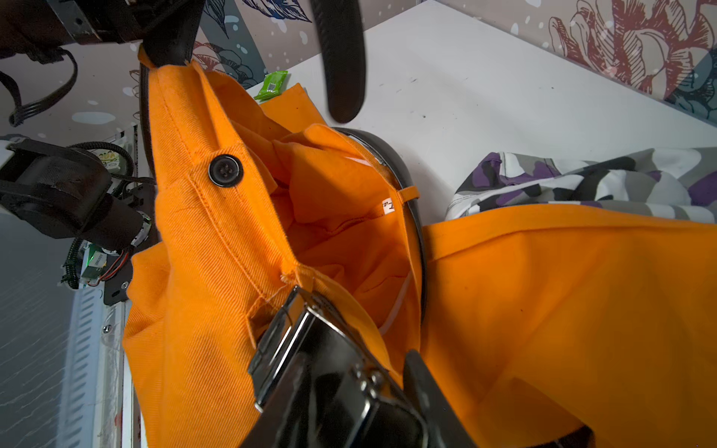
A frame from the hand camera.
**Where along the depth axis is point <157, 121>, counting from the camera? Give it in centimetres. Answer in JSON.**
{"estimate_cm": 14.3}

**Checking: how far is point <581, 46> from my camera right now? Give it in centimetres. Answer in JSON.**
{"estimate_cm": 43.9}

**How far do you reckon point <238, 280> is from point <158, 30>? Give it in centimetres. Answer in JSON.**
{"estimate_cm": 16.7}

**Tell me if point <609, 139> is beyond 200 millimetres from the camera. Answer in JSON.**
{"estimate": true}

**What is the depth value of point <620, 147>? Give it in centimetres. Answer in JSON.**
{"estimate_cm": 32.9}

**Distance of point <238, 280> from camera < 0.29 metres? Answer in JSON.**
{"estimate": true}

